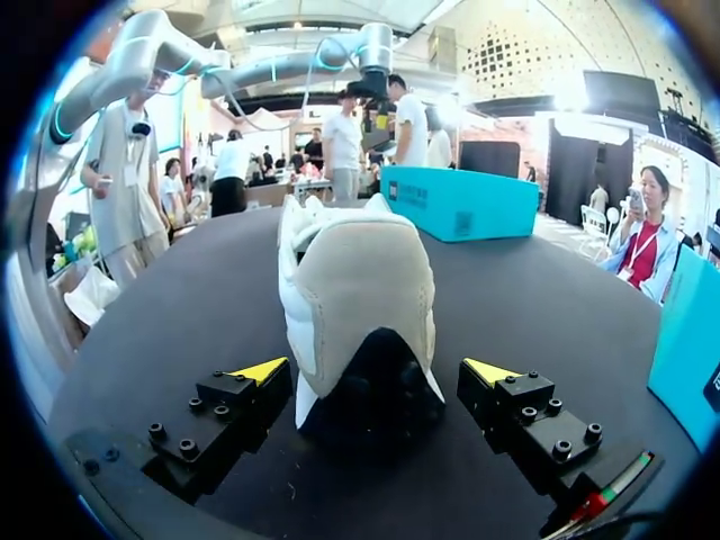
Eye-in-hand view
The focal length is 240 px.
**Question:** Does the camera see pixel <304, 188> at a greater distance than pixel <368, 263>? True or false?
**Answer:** True.

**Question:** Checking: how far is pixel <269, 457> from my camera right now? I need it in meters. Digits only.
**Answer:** 0.10

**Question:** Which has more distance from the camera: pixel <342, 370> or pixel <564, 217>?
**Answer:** pixel <564, 217>

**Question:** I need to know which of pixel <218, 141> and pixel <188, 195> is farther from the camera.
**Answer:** pixel <218, 141>

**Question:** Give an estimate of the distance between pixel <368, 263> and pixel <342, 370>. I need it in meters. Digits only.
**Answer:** 0.04

